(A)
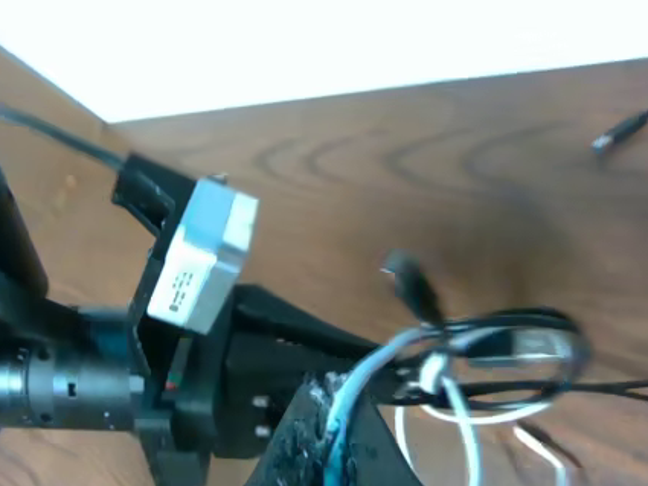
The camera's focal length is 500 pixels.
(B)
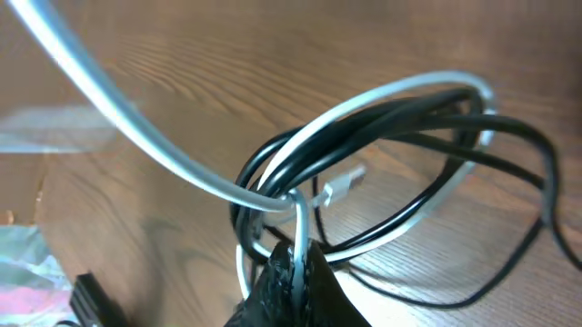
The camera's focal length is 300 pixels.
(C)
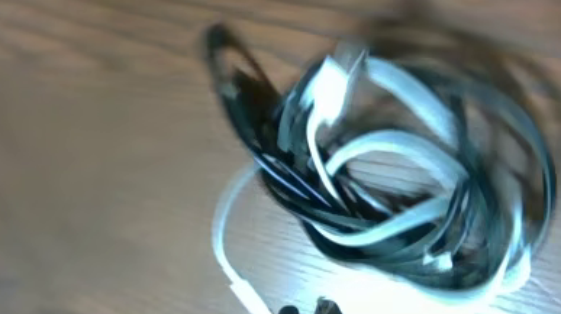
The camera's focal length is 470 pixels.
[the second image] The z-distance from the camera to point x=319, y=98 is 12.4 inches.
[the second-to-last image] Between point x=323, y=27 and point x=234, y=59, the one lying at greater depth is point x=234, y=59.
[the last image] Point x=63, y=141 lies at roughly 12.8 inches from the camera.
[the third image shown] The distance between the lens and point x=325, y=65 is 8.7 inches.
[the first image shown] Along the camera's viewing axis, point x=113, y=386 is 8.1 inches out.
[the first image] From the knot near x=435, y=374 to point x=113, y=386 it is 5.5 inches.
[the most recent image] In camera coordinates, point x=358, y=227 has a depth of 8.8 inches.
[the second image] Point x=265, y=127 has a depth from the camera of 13.9 inches.
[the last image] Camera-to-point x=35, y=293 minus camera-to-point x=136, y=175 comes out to 3.0 inches.
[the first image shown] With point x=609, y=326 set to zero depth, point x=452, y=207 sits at 4.6 inches.
